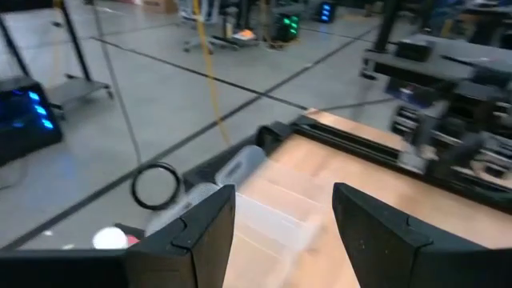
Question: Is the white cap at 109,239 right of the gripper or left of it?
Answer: Left

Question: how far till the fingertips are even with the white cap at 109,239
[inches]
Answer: ~4.5 in

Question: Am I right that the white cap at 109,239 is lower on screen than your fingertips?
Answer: Yes

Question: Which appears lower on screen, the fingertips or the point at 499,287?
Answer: The point at 499,287

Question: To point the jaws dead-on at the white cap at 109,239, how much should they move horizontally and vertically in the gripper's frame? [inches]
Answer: Left 6.3 in; down 4.7 in

